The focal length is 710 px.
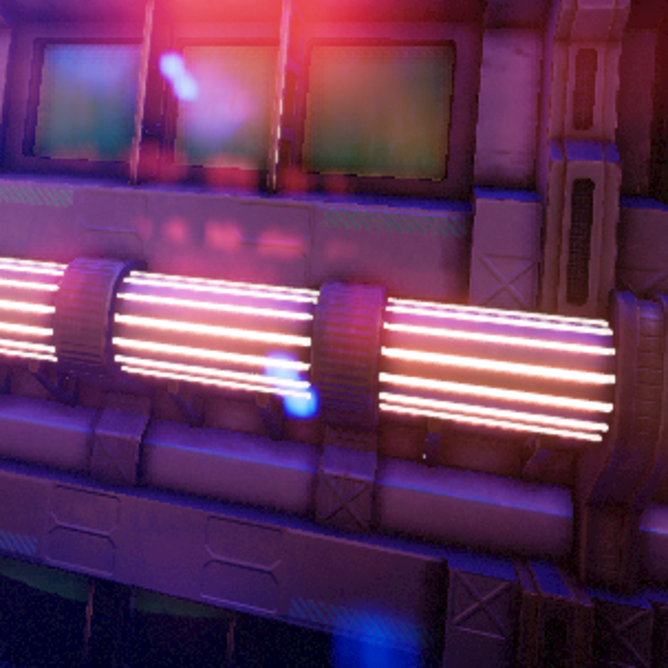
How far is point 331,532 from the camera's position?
5448 mm

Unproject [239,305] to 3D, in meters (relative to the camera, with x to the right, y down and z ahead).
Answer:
(-0.65, -0.21, 4.78)

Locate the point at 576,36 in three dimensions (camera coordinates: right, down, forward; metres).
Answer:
(1.58, -1.98, 4.66)

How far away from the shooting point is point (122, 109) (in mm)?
6002

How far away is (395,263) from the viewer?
5139 millimetres

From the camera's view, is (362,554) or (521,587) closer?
(521,587)

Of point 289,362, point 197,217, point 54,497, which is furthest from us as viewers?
point 54,497

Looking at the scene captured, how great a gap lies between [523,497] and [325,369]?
187cm

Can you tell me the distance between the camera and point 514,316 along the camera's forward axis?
4.72 metres

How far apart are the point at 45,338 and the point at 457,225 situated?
3067 millimetres

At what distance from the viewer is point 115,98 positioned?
600 cm

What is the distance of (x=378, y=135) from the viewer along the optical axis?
576 cm

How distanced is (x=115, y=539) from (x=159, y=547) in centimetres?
36

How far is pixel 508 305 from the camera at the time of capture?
4.94m

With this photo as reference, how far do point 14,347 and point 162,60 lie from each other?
2.69 meters

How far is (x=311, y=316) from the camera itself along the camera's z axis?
185 inches

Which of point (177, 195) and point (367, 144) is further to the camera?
point (367, 144)

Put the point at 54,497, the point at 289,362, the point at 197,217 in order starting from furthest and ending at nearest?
1. the point at 54,497
2. the point at 197,217
3. the point at 289,362

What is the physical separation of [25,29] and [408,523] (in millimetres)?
5333

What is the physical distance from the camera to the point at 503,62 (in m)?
5.31

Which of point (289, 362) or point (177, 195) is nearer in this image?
point (289, 362)

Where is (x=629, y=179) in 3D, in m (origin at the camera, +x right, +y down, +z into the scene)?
(2.07, -1.14, 5.28)

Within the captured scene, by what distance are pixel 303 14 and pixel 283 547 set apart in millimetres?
4108
